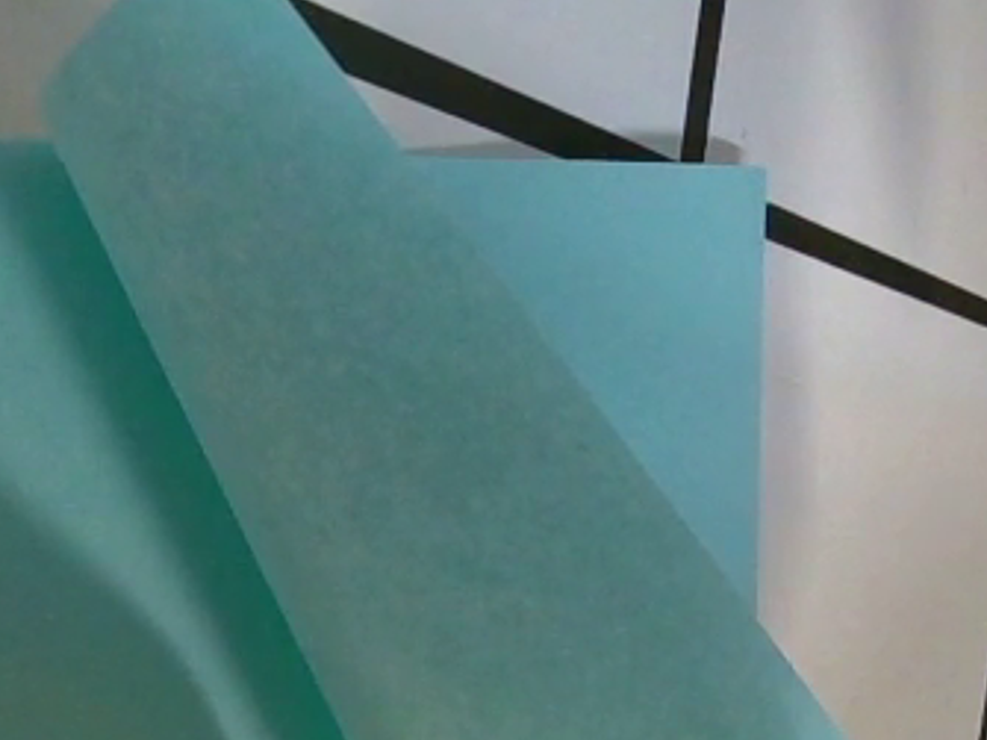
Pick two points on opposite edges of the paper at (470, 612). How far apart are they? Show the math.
True size: about 2.8 cm
Edges: (323, 686), (673, 511)
Size in pixels = sqrt((673 - 323)^2 + (686 - 511)^2) = 391 px
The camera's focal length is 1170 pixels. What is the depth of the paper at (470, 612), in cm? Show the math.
Depth = focal length * true size / size in pixels = 1170 * 2.8 / 391 = 8.4 cm
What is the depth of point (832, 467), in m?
0.147
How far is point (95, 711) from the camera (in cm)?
7.9
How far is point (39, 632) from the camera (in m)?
0.075
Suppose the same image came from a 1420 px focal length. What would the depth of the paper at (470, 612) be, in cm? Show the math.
Depth = focal length * true size / size in pixels = 1420 * 2.8 / 391 = 10.2 cm
